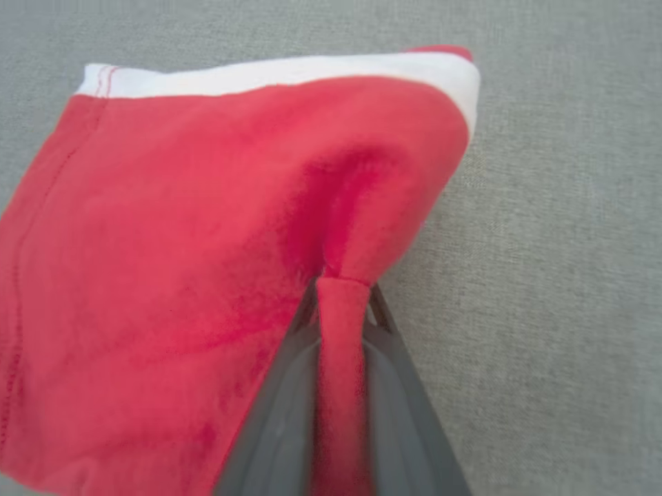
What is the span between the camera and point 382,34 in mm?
179

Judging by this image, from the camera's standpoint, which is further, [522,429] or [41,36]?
[41,36]

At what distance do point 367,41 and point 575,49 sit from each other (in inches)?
3.98

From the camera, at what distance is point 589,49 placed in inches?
6.12

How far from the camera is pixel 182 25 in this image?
206mm

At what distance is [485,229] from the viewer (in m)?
0.133

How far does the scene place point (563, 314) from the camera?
4.66 inches

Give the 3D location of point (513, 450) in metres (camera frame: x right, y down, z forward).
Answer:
(0.065, 0.073, 0.109)

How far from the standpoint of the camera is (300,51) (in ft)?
0.599

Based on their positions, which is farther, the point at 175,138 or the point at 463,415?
the point at 175,138

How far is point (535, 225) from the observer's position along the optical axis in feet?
0.427

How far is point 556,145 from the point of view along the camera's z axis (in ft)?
0.459

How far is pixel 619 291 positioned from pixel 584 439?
0.057 metres

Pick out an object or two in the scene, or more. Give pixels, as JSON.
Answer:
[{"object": "garment", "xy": [187, 226]}]

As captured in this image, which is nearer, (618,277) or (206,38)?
(618,277)

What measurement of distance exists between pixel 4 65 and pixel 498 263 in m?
0.313

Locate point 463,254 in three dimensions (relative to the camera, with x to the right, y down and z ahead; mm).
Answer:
(53, 3, 132)

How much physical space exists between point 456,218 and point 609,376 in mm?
81
